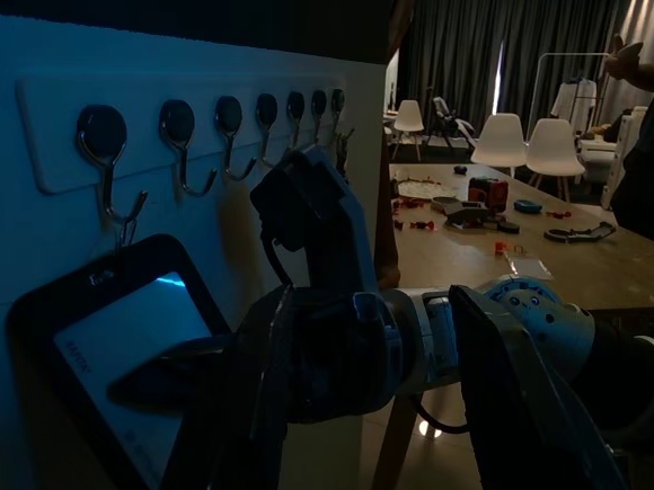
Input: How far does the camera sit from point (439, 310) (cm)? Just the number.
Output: 24
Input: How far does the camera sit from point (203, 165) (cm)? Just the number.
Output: 23
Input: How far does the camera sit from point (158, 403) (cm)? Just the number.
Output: 18
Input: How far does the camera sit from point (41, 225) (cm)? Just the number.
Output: 16
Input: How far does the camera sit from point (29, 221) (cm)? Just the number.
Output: 16
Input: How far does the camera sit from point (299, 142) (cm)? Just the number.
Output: 33
